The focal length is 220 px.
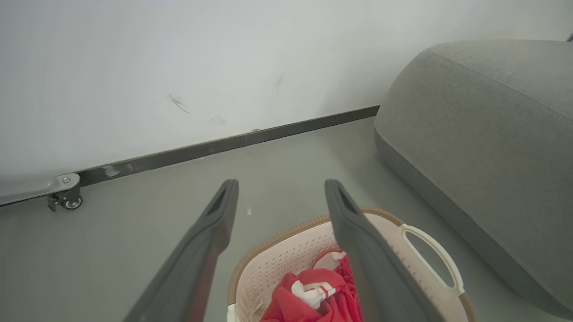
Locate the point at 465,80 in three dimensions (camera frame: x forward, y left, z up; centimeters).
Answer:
(37.7, -31.7, 13.5)

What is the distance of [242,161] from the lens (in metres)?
0.62

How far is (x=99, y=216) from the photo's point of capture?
468 millimetres

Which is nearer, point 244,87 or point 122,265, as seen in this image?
point 122,265

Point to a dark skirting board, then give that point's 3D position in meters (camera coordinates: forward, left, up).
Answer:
(223, 143), at (0.625, 0.179, 0.036)

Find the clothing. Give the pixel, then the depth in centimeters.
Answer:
(314, 295), 28.1 centimeters

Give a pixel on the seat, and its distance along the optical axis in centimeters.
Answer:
(483, 134), 35.7 centimeters

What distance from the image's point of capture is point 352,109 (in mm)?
775

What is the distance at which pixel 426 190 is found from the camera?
500mm

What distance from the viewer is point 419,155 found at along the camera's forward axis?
1.559ft

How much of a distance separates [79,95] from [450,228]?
834 mm

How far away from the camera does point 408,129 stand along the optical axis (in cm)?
48.8

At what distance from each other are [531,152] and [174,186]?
68.5 centimetres

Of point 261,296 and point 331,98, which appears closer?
point 261,296

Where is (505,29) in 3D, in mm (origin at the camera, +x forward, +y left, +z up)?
(824, -882, 512)

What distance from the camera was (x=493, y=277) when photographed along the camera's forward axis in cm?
42.7

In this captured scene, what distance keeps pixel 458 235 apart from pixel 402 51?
0.55 m

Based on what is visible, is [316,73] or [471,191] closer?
[471,191]

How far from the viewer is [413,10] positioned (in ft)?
1.96

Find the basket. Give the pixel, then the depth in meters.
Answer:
(287, 255), 0.336 meters

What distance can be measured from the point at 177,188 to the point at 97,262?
0.20 meters
